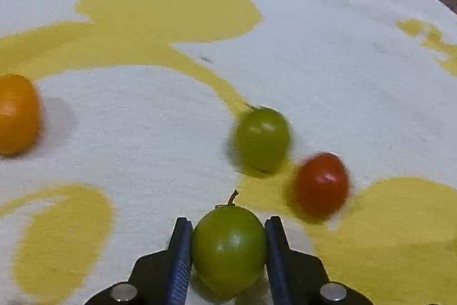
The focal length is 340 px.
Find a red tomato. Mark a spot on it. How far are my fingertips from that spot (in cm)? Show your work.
Where the fingertips would meet: pixel (227, 228), depth ≈ 13.1 cm
Red tomato: pixel (321, 184), depth ≈ 14.0 cm
Forward = object depth − fingertip depth = 14.0 − 13.1 = 0.9 cm
Right of the fingertips ≈ 4.0 cm
Down from the fingertips ≈ -1.6 cm
Total distance = √(forward² + right² + down²) = √(0.9² + 4.0² + (-1.6)²) = 4.4 cm
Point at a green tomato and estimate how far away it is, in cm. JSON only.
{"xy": [229, 256], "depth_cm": 11.0}
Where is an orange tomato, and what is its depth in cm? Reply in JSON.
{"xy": [9, 114], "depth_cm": 13.7}
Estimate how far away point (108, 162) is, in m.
0.156
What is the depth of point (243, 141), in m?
0.156
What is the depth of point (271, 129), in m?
0.154
